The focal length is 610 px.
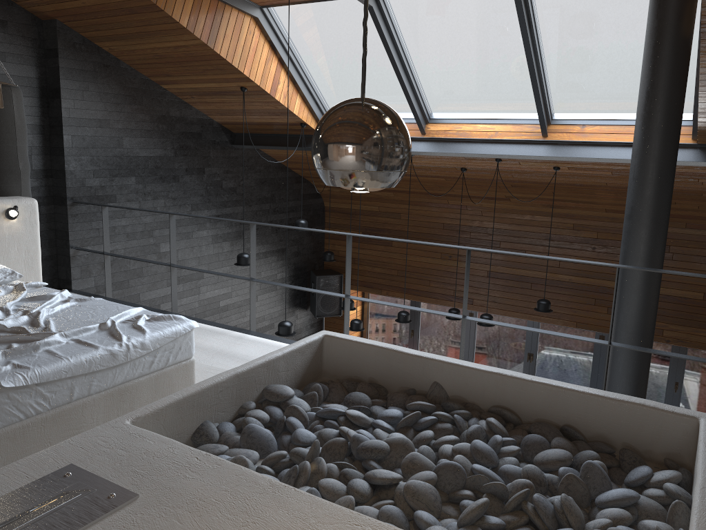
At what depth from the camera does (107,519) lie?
62.5 inches

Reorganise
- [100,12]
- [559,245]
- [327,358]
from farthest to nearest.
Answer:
[559,245] → [100,12] → [327,358]

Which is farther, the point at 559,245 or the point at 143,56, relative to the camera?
the point at 559,245

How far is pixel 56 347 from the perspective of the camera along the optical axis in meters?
2.71

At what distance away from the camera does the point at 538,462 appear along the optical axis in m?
2.33

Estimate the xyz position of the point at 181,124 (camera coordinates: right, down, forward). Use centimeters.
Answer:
(-202, -164, 722)

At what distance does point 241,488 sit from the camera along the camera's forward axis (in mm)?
1745

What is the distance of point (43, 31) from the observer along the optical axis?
587 centimetres

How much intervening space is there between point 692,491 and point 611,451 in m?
0.34

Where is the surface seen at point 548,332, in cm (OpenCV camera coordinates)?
(123, 44, 386)

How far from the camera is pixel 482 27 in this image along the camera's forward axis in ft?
17.8

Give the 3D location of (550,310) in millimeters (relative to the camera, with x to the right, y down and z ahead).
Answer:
(2234, 533, 6914)

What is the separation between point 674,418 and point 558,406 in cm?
44

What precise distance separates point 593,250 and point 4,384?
23.8ft

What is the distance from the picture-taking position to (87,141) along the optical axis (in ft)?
20.3

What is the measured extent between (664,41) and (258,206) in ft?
19.0

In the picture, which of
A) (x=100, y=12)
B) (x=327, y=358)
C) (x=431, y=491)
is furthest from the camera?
(x=100, y=12)

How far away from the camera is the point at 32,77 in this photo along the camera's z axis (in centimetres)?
584

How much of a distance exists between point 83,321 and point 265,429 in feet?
4.12

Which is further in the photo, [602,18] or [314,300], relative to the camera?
[314,300]

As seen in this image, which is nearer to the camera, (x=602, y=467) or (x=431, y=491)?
(x=431, y=491)

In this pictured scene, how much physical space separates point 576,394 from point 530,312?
20.4 ft

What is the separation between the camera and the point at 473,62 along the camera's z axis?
5.82 m
